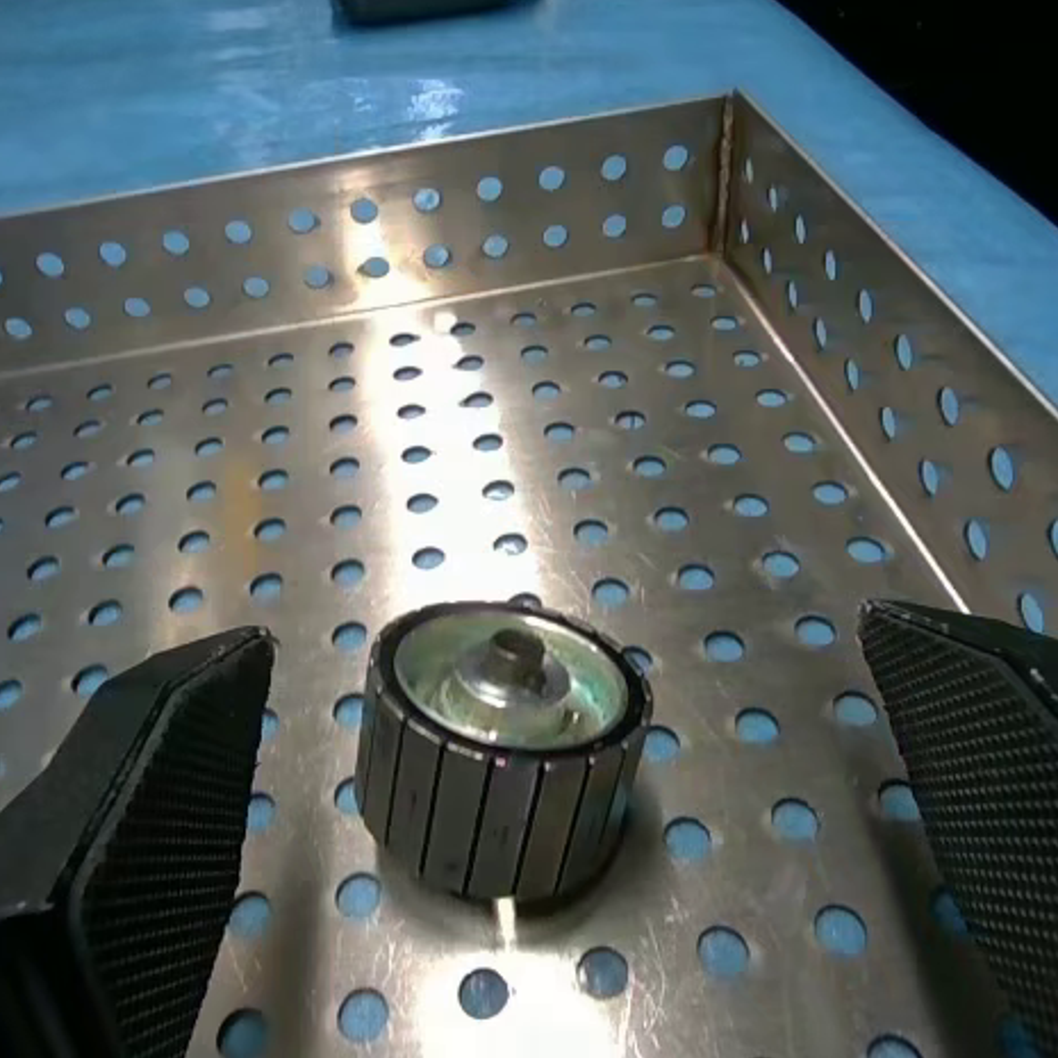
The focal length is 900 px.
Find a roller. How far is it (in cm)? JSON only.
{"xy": [501, 747], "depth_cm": 10.5}
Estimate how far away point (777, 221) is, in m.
0.20
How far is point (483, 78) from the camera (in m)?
0.35
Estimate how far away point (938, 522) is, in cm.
15.4
